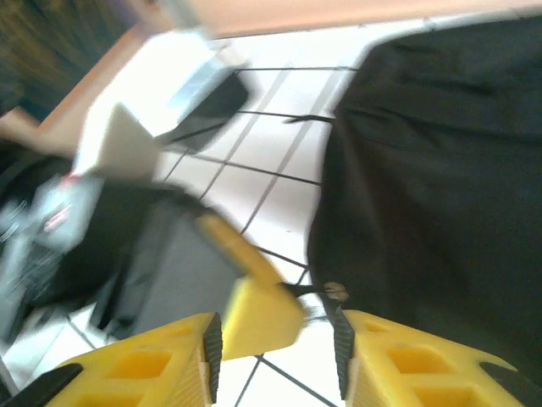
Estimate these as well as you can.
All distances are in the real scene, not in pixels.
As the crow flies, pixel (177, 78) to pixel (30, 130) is 24.6 in.
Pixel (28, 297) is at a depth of 4.1 in.
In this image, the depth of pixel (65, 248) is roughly 4.1 in.
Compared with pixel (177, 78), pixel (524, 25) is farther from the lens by 7.1 in.
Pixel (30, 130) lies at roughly 23.5 in from the camera.
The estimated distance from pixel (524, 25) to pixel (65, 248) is 15.8 in.
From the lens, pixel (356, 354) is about 2.9 in away.
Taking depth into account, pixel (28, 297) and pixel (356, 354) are 3.9 in apart.
